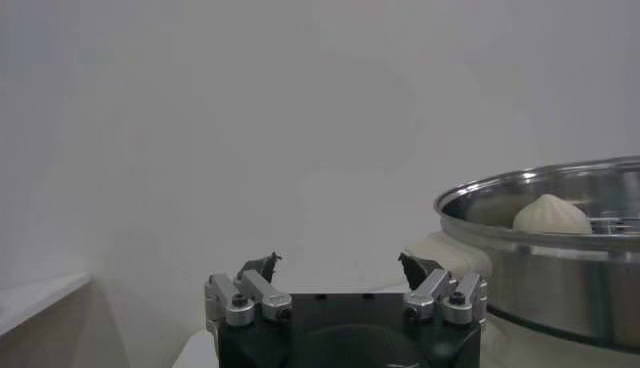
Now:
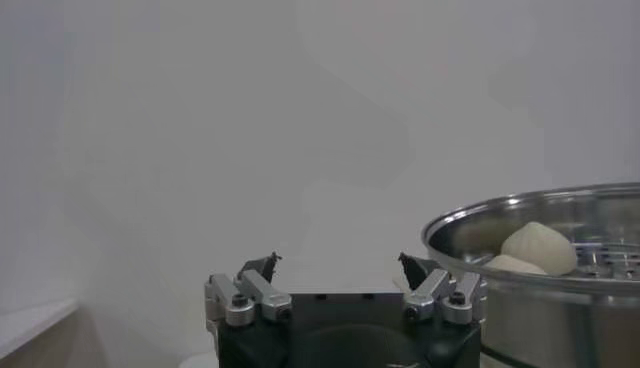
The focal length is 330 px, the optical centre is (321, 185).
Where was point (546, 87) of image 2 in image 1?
[564, 65]
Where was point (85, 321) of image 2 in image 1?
[98, 292]
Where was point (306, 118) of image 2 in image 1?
[316, 94]
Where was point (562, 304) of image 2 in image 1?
[577, 262]
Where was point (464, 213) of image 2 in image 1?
[477, 186]
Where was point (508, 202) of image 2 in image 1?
[523, 176]
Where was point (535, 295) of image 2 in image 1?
[550, 254]
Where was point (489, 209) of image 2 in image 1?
[503, 183]
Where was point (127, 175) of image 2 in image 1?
[138, 150]
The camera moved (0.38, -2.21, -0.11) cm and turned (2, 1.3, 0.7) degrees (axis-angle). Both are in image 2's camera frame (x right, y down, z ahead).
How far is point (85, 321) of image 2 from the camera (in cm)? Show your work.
Match in image 1: (98, 292)
Lens distortion: small
With the camera's turn undone = (98, 292) rotated by (-2, -1.3, -0.7) degrees = (86, 310)
Parallax in y = 310 − 321 = -11 px
Pixels from centre = 310 − 185 = 125 px
Depth = (focal length × move down − pixels from centre × move ahead) / parallax = (330 × (-2.21) − 125 × (-0.11)) / (-11) = (-729.3 − (-13.75)) / (-11) = -715.55 / (-11) = 65.0 cm
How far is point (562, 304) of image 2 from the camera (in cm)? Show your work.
Match in image 1: (577, 262)
Lens distortion: small
With the camera's turn undone = (577, 262) rotated by (-2, -1.3, -0.7) degrees = (568, 270)
Parallax in y = 270 − 304 = -34 px
Pixels from centre = 270 − 185 = 85 px
Depth = (focal length × move down − pixels from centre × move ahead) / parallax = (330 × (-2.21) − 85 × (-0.11)) / (-34) = (-729.3 − (-9.35)) / (-34) = -719.95 / (-34) = 21.2 cm
